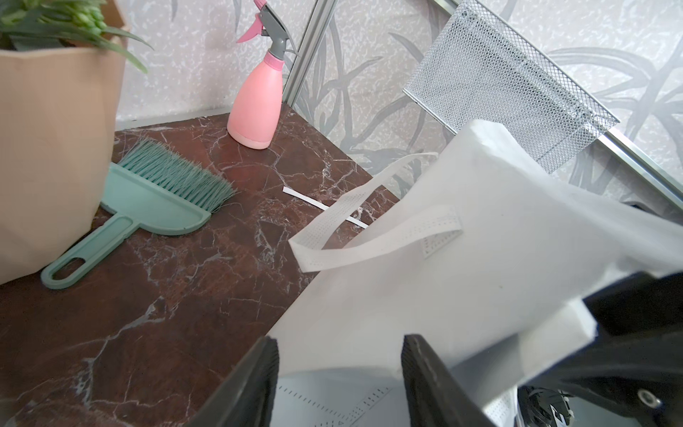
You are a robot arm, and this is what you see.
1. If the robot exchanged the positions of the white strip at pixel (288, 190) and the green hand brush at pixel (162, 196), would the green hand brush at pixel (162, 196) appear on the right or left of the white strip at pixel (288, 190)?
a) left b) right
b)
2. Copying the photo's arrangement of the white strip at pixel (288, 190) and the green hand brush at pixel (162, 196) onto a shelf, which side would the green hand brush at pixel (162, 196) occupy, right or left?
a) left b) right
a)
